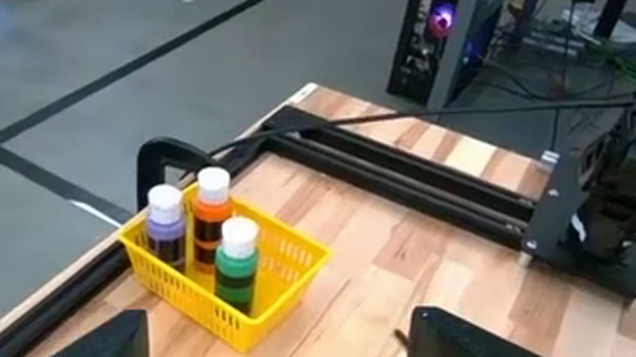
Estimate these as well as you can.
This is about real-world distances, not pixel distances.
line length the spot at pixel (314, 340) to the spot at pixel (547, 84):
231.7 centimeters
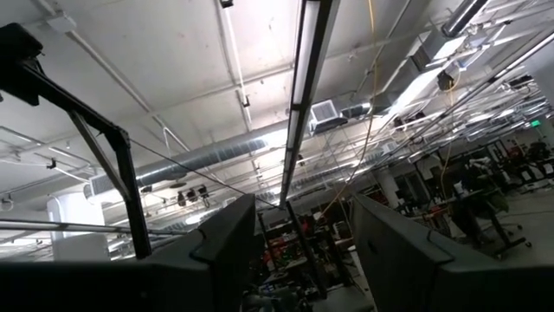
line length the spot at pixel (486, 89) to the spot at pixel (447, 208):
236.0 centimeters
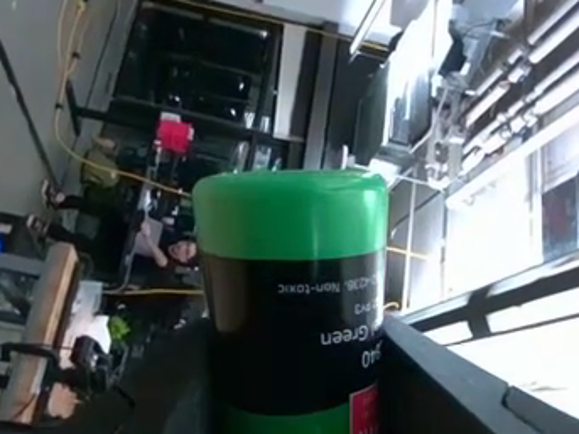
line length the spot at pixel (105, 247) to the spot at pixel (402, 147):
254.3 centimeters
